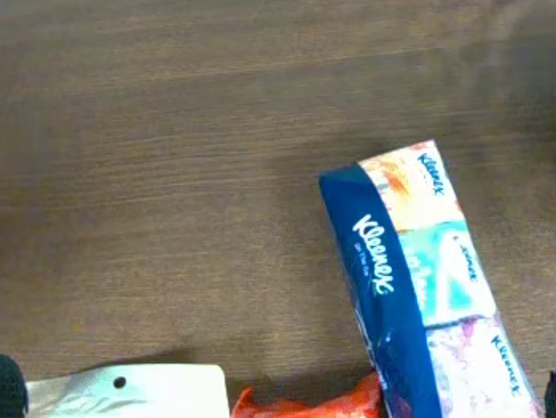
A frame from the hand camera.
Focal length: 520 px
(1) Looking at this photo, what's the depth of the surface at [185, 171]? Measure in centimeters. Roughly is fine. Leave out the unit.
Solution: 39
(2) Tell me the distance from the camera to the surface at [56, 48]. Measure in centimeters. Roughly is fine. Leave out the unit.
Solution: 46
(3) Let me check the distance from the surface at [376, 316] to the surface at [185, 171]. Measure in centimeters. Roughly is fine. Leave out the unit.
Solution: 19
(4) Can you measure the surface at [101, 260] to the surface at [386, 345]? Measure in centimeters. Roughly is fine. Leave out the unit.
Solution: 21
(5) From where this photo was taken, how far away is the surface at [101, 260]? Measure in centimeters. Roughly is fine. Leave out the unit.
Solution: 37
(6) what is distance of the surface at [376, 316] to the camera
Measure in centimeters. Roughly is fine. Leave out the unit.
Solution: 27
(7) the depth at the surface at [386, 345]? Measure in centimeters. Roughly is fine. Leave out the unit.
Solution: 26
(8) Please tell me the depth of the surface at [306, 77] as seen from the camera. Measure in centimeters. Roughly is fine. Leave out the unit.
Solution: 40
